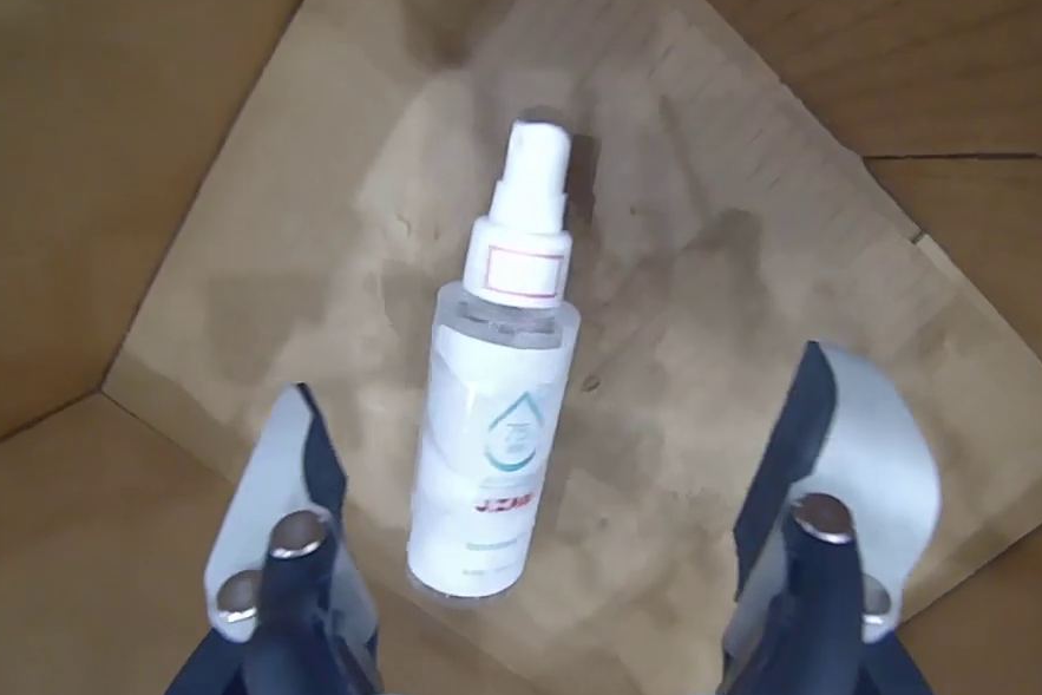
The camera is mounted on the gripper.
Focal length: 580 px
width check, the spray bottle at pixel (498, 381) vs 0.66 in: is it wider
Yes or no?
Yes.
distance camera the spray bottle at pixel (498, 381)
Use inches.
It's 5.3 in away.
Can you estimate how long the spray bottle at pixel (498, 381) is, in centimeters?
Around 12.3 cm, longest side.
